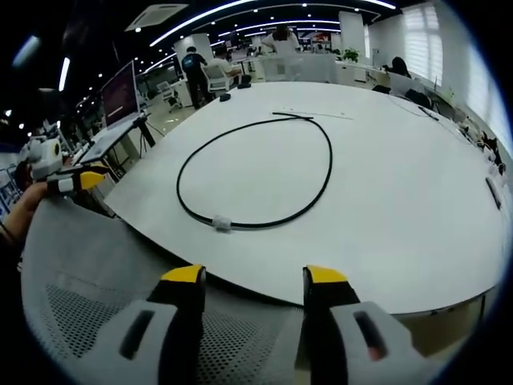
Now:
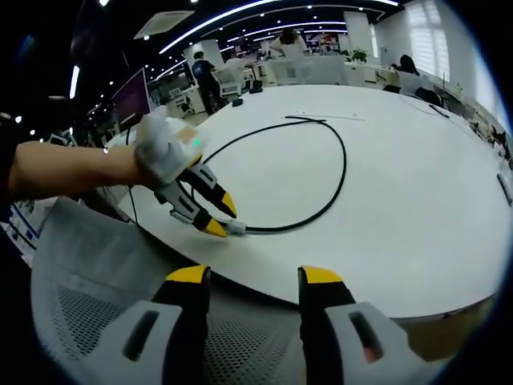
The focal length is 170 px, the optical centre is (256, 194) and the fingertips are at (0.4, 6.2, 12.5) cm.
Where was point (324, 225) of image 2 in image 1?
[309, 222]
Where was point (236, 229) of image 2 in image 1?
[222, 225]
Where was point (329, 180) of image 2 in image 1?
[314, 178]
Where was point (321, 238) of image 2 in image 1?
[306, 235]
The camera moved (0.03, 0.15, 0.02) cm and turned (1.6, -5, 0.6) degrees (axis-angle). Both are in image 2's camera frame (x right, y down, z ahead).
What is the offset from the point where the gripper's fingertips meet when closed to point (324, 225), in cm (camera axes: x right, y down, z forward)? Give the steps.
Same point in image 1: (309, 222)
Lens distortion: small
With the camera's turn undone = (309, 222) rotated by (-1.6, 5, -0.6) degrees = (326, 227)
Shift in x = 326 - 324 = 2 px, too small to triangulate
Depth by eye ≈ 24.8 cm
Right of the camera ≈ 10.7 cm
Down from the camera ≈ 5.0 cm
Offset = (right, down, depth) - fingertips = (10.7, 5.0, 24.8) - (0.4, 6.2, 12.5) = (10.3, -1.2, 12.3) cm
Is that point where the fingertips would close? no
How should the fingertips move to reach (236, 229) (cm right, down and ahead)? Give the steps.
Same point in image 1: (222, 225)
Lens distortion: small
With the camera's turn undone = (222, 225) rotated by (-1.6, 5, -0.6) degrees = (237, 230)
Shift in x = 237 - 236 = 1 px, too small to triangulate
Depth by eye ≈ 27.1 cm
Right of the camera ≈ -3.2 cm
Down from the camera ≈ 5.8 cm
Offset = (right, down, depth) - fingertips = (-3.2, 5.8, 27.1) - (0.4, 6.2, 12.5) = (-3.6, -0.4, 14.6) cm
Is that point where the fingertips would close? no
